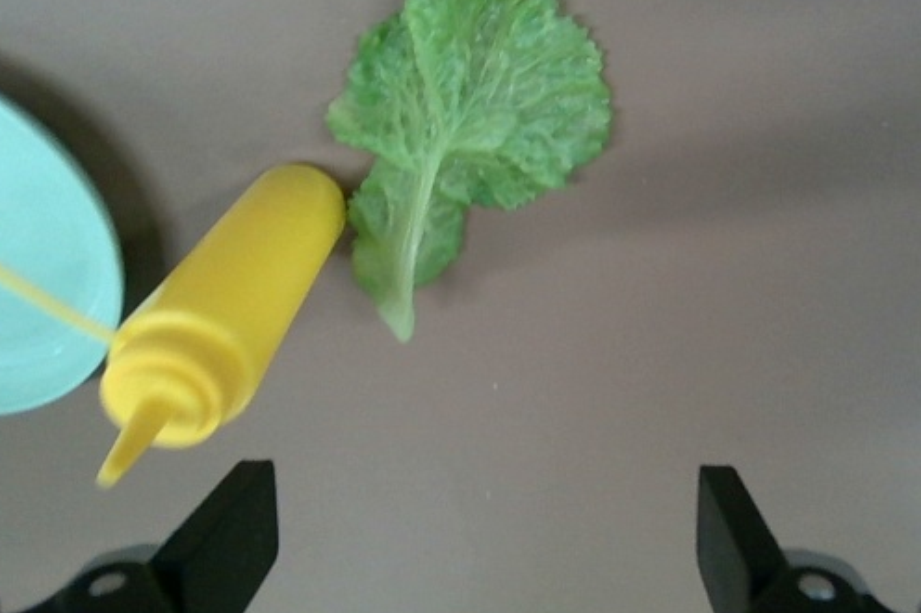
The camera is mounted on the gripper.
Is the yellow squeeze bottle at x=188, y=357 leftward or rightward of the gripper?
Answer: left
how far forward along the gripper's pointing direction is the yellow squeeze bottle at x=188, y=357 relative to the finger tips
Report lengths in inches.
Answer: 2.3
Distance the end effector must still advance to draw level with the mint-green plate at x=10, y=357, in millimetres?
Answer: 222
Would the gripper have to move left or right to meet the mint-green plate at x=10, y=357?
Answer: left
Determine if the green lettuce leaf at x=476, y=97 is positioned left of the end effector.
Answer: yes
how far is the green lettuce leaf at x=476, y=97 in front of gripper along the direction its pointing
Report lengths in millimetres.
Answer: 164
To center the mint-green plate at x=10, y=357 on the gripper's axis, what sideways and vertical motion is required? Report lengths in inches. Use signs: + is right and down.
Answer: [-10.8, 1.6]
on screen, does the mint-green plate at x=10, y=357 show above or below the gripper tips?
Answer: above
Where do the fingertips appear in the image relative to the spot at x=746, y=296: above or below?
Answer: below
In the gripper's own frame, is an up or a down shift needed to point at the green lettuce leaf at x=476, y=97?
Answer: up
